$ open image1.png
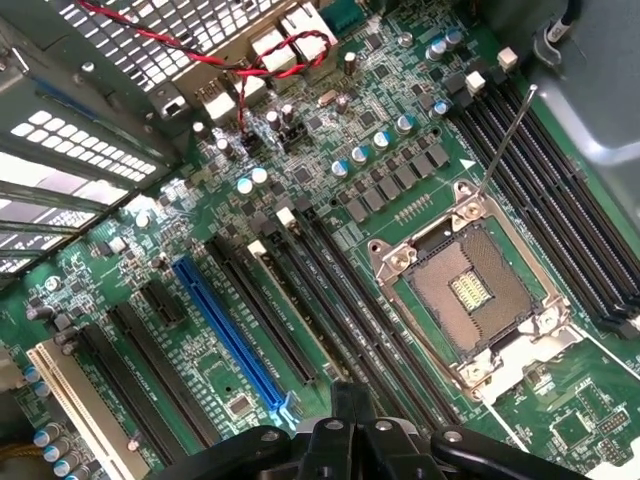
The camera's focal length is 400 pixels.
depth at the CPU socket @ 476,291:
20.9 centimeters.
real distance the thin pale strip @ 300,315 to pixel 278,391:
4.0 centimeters.
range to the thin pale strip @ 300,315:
20.4 centimeters.
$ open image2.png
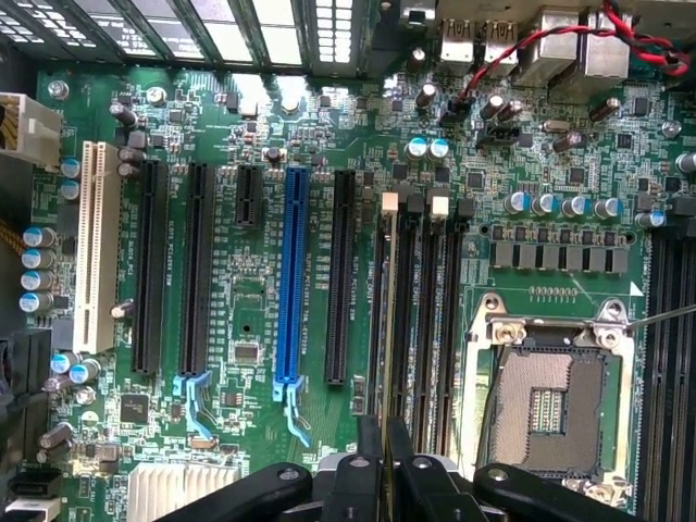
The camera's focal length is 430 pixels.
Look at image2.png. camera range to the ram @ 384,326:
18.8 centimeters.
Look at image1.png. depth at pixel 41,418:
20.7 centimeters.
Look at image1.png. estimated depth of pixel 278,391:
20.0 centimeters.
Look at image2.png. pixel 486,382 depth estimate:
19.0 centimeters.
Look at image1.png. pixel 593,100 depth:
19.0 centimeters.
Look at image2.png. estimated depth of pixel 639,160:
19.1 centimeters.
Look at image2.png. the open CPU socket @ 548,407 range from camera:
19.0 centimeters.
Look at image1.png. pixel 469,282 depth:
20.9 centimeters.
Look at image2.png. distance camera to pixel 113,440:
18.7 centimeters.
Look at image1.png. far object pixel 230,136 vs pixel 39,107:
Pixel 230,136.
